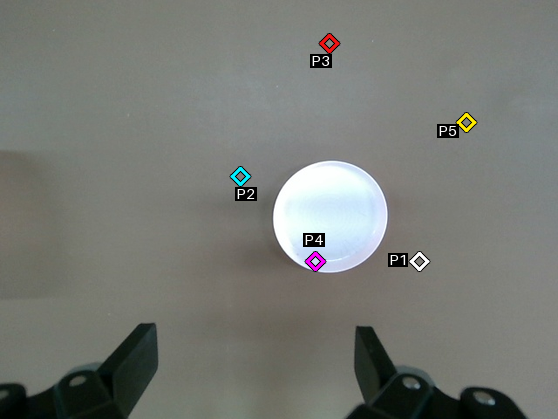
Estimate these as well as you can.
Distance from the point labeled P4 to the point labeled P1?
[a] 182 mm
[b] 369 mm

a

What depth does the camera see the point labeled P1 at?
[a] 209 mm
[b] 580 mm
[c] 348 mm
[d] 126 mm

b

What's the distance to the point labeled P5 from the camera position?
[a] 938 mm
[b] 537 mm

b

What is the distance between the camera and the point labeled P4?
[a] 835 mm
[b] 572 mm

b

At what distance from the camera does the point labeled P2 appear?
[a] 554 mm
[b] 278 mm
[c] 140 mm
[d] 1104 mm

a

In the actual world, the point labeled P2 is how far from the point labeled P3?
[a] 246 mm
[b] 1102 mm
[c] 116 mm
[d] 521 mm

a

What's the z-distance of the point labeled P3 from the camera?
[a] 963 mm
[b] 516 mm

b

